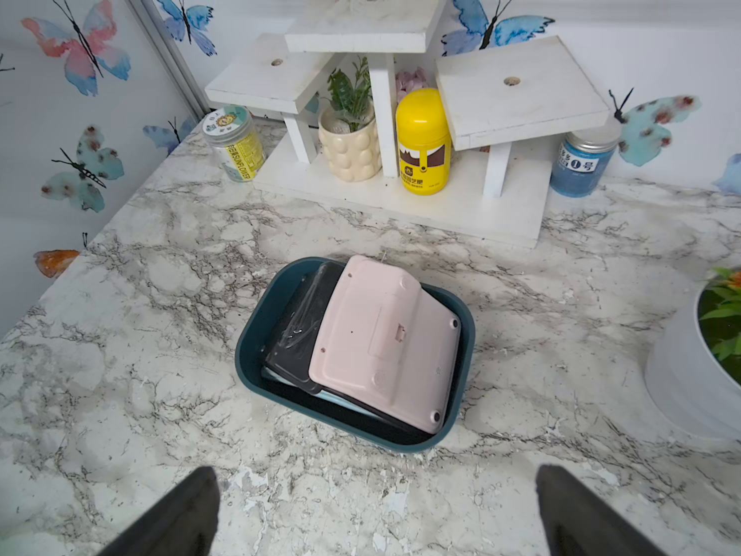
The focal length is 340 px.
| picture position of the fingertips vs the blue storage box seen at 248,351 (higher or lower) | Lower. |
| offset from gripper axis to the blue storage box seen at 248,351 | 14 centimetres left; 13 centimetres down. |
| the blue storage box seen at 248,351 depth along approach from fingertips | 25 centimetres. |
